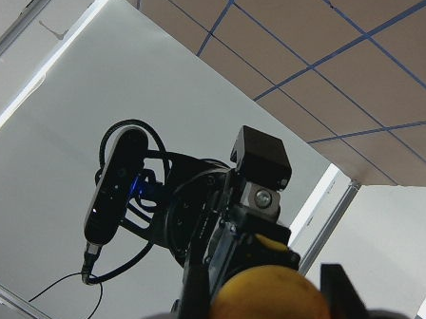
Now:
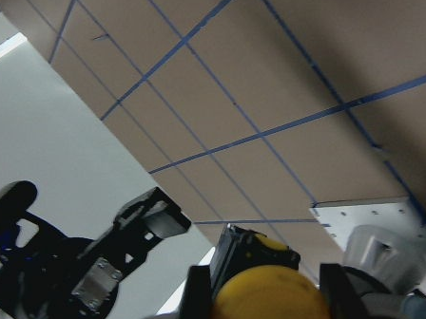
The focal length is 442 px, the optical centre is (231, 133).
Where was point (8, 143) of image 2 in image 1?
[120, 95]
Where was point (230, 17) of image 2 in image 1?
out of view
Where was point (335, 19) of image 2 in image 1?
out of view
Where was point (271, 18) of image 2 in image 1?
out of view
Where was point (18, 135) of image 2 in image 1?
[127, 86]
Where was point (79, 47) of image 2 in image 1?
out of view
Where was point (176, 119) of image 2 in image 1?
[271, 38]
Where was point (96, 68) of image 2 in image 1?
[182, 3]
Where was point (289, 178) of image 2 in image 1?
[406, 78]
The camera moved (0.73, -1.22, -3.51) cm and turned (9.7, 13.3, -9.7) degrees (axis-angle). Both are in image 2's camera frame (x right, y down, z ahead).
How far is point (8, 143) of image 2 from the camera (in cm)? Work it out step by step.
Match in image 1: (120, 95)
Lens distortion: small
Corrected for the turn = (120, 95) rotated by (-9.7, -13.3, 9.7) degrees = (5, 141)
Shift in x = 5 − 8 = -3 px, too small to triangulate
Depth by eye ≈ 243.4 cm
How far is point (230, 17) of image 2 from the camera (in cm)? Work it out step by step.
Match in image 1: out of view, so can't triangulate
Depth by eye ≈ 69.9 cm
